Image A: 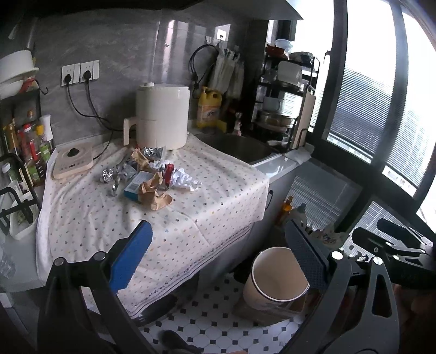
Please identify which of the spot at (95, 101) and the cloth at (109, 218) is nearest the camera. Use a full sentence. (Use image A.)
Comparing how far the spot at (95, 101) and the cloth at (109, 218) are from the camera, the nearer is the cloth at (109, 218).
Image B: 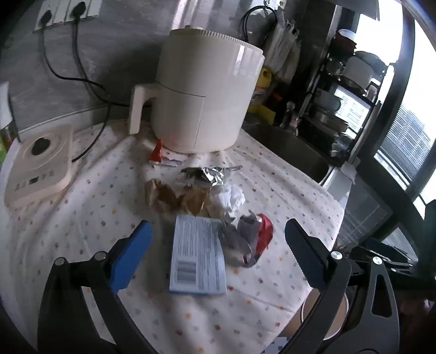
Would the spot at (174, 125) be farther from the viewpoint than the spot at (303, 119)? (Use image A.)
No
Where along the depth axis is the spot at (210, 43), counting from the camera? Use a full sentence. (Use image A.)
The distance between the lens and the spot at (210, 43) is 730 mm.
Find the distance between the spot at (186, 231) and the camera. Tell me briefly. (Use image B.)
The camera depth at the spot at (186, 231) is 198 mm.
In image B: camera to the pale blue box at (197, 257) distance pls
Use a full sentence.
The estimated depth of the pale blue box at (197, 257) from the camera is 174 mm.
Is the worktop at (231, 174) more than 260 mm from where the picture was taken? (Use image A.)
Yes
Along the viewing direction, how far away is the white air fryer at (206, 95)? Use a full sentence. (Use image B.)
The camera is separated from the white air fryer at (206, 95) by 273 mm.
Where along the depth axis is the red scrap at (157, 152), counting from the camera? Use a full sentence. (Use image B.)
The red scrap at (157, 152) appears at a camera distance of 285 mm.
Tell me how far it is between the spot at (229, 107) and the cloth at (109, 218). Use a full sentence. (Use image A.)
The 3D distance between the spot at (229, 107) and the cloth at (109, 218) comes to 935 mm.
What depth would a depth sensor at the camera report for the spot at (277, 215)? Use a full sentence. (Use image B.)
Measured from the camera, the spot at (277, 215) is 291 mm away.
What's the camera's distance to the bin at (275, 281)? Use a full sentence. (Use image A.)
The estimated depth of the bin at (275, 281) from the camera is 638 mm.
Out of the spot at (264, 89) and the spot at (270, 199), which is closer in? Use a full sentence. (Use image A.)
Comparing how far the spot at (264, 89) and the spot at (270, 199) are from the camera, the nearer is the spot at (270, 199).
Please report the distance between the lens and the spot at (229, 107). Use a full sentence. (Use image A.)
The z-distance from the camera to the spot at (229, 107) is 1018 mm.
